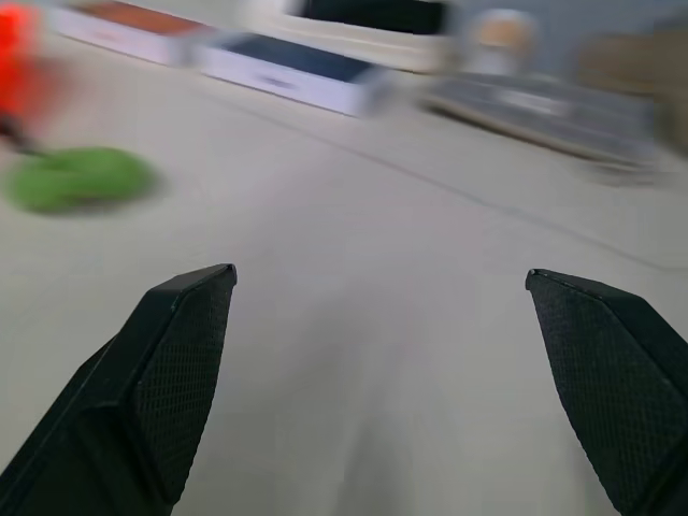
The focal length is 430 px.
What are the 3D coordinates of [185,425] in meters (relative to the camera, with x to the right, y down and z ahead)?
(-0.025, 0.028, 0.070)

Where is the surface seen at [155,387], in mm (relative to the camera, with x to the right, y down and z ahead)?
(-27, 19, 62)

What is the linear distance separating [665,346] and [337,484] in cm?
9.8

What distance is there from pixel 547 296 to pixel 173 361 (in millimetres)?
77

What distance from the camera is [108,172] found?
238 millimetres

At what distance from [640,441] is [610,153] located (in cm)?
36.7

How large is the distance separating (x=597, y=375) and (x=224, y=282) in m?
0.075

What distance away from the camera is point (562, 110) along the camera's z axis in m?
0.401

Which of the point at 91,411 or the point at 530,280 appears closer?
the point at 91,411

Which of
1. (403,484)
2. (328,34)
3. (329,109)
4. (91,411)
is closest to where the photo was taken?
(91,411)

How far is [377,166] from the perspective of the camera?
324 mm

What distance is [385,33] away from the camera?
519 millimetres

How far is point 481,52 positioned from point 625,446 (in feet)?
1.849

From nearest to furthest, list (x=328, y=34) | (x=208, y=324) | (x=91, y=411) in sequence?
1. (x=91, y=411)
2. (x=208, y=324)
3. (x=328, y=34)

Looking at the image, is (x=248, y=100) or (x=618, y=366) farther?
(x=248, y=100)

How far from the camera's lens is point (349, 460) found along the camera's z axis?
0.134m

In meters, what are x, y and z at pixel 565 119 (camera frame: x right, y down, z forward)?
(0.209, -0.124, 0.390)

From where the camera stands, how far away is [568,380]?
83 millimetres

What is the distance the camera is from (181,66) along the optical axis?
453 millimetres

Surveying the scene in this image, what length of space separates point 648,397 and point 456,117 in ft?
1.330

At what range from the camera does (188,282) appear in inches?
3.18

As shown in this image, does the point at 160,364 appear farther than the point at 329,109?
No

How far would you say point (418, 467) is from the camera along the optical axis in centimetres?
13.6
